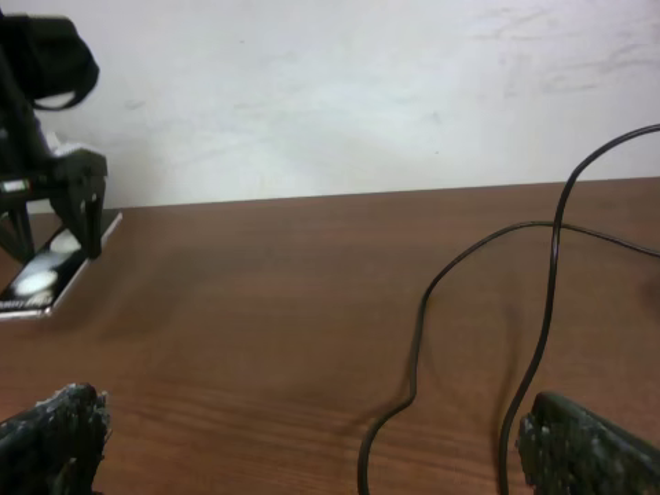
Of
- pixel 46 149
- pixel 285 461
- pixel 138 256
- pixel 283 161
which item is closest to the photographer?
pixel 285 461

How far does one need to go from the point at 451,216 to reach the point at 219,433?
0.36 metres

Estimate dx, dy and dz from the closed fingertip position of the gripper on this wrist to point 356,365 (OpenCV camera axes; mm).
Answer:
(24, 57, 256)

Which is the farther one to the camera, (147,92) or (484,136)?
(147,92)

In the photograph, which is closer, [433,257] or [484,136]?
[433,257]

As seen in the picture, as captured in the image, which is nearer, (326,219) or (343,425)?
(343,425)

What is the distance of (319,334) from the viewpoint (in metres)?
0.39

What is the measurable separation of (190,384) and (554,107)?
1.615 ft

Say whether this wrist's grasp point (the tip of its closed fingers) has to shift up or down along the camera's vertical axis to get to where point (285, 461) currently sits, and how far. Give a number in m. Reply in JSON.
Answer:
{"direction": "down", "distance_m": 0.104}

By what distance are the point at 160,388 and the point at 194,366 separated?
0.03 meters

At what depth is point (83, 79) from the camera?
428mm

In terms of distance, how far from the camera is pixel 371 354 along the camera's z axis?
0.36 m

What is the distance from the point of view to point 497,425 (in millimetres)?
283

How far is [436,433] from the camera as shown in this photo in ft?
0.94

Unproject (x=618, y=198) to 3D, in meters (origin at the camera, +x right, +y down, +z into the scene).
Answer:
(0.320, -0.054, 0.502)

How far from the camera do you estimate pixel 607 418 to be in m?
0.27

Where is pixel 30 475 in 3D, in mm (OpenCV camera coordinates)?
(-49, 38, 72)

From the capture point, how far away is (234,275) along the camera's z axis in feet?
1.67

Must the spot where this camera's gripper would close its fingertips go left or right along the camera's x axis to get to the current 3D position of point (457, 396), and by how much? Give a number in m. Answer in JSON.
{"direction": "right", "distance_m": 0.090}

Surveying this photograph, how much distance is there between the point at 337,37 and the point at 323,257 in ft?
0.90

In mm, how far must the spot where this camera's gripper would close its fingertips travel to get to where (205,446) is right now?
252

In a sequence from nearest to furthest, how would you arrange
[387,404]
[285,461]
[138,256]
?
[285,461], [387,404], [138,256]

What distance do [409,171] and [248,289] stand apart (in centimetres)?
27.9

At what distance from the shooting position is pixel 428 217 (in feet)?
1.78

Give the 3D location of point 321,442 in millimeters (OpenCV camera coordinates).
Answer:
(-6, 129, 296)

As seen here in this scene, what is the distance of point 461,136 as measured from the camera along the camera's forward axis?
570 millimetres

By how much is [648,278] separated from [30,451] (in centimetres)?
43.9
